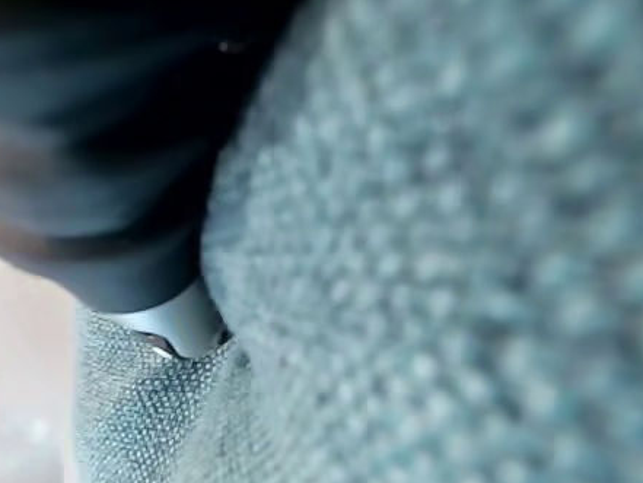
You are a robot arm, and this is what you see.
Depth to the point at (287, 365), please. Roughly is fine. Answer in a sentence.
Its depth is about 7 centimetres.
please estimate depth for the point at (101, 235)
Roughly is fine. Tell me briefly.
About 8 centimetres.
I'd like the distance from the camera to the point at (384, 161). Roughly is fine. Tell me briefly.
Approximately 6 centimetres.
